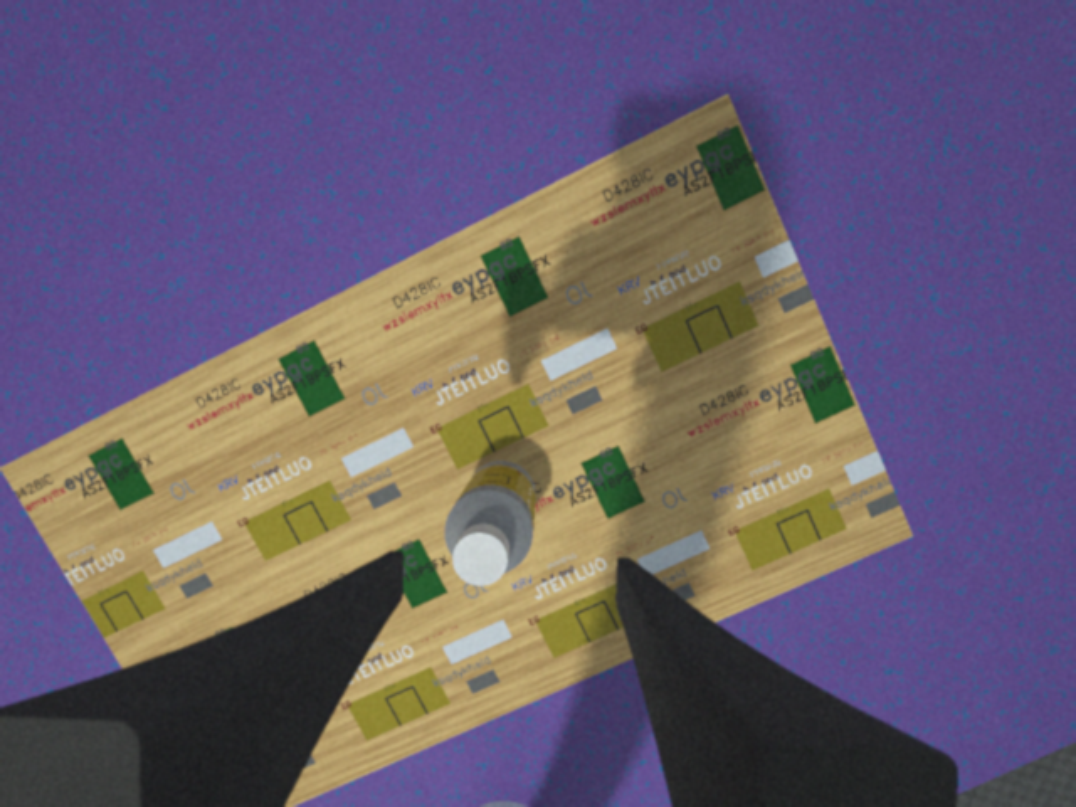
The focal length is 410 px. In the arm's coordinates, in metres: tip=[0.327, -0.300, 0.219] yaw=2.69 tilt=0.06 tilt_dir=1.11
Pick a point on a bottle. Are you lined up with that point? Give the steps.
Bottle: at (491, 523)
Going straight down, the gripper lands at: (530, 451)
Gap right in the image ≈ -0.018 m
Gap up in the image ≈ -0.022 m
Image right, in the arm's axes = (cos(yaw), sin(yaw)) = (cos(2.69), sin(2.69)) = (-0.900, 0.436)
Image up, in the arm's axes = (-sin(yaw), cos(yaw)) = (-0.436, -0.900)
Move = gap right × image right + gap up × image up = -0.018 × (-0.900, 0.436) + (-0.022) × (-0.436, -0.900) = (0.026, 0.012) m
Goal = tip + move = (0.327, -0.300) + (0.026, 0.012) = (0.353, -0.288) m
Length of the move = √(0.026² + 0.012²) = 0.029 m
Lined up (within 0.02 m)? 0.029 ≥ 0.02, so no
